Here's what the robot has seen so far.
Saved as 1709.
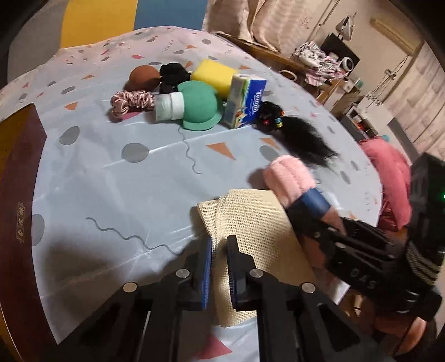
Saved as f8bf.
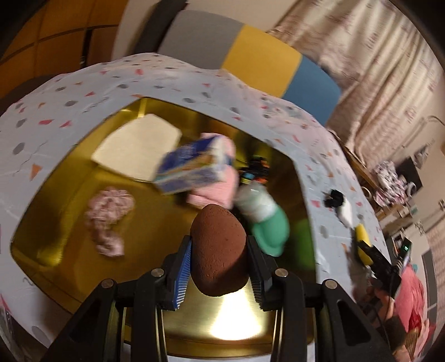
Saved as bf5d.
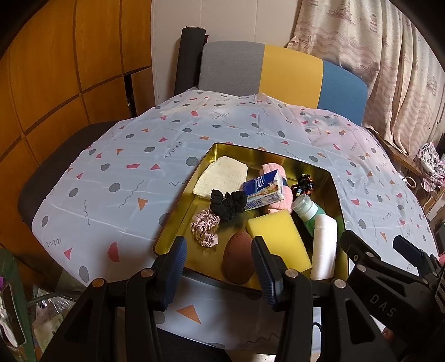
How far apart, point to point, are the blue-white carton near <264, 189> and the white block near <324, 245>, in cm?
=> 13 centimetres
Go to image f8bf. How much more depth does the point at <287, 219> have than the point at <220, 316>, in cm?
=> 9 centimetres
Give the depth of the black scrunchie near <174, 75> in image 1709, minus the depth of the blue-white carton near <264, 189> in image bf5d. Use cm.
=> -8 centimetres
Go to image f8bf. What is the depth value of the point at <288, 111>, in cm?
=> 70 centimetres
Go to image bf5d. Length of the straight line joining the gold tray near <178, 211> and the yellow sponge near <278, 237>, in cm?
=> 16 centimetres
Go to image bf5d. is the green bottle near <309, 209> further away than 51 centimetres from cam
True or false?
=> False
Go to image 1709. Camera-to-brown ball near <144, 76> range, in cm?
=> 18 centimetres
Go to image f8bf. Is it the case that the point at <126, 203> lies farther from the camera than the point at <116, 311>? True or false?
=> True
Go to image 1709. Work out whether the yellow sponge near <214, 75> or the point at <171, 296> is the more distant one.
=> The yellow sponge near <214, 75>
